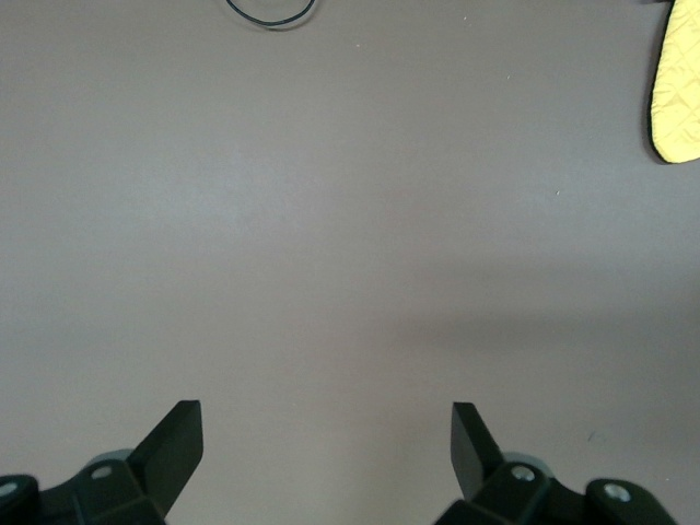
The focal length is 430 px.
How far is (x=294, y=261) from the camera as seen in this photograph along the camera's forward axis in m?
0.629

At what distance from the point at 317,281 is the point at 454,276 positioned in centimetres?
20.3

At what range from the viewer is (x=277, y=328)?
25.18 inches

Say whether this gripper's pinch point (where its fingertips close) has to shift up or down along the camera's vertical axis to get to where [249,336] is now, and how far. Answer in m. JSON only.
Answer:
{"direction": "down", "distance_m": 0.042}

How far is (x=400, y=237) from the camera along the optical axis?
0.624 meters

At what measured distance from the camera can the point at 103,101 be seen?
2.006 ft

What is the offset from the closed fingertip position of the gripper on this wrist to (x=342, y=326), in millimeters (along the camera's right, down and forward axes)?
(-6, 27, 473)

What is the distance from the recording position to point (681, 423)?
64.7 centimetres

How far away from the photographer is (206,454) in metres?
0.661

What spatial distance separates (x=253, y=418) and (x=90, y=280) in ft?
1.063

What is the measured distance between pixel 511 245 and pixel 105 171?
609 millimetres

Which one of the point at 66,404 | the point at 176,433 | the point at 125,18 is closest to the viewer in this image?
the point at 176,433

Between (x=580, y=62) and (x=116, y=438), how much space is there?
89.5 centimetres

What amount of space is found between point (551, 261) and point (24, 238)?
789 mm

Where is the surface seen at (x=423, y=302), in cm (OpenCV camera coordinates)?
(10.5, 5.2, 63.3)

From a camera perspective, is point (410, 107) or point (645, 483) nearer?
point (410, 107)

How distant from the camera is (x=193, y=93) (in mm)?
609

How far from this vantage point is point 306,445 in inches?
25.86

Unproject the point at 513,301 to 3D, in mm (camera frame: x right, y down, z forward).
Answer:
(239, 51, 632)

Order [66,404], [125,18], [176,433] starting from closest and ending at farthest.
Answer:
[176,433], [125,18], [66,404]

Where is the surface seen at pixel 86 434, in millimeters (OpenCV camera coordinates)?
(-419, 263, 660)

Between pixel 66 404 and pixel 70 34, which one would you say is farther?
pixel 66 404

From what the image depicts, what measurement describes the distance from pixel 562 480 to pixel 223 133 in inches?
29.13

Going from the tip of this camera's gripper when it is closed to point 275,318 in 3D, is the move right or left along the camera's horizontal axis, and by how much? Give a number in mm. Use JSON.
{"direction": "left", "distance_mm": 107}

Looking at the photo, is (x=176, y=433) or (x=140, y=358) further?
(x=140, y=358)

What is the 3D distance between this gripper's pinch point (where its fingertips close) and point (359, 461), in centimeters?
55.0

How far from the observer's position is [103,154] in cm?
61.8
